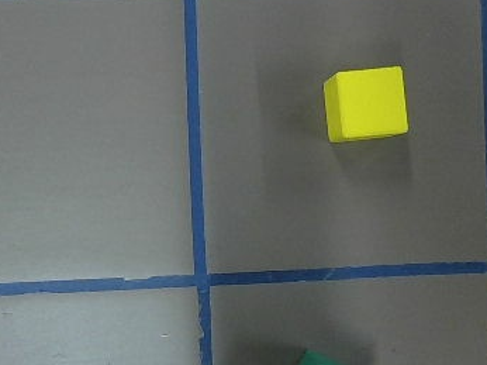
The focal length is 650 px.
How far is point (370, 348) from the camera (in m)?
0.53
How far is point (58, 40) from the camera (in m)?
0.53
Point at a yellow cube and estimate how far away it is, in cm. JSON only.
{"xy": [363, 99], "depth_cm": 48.3}
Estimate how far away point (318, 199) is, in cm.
53.2
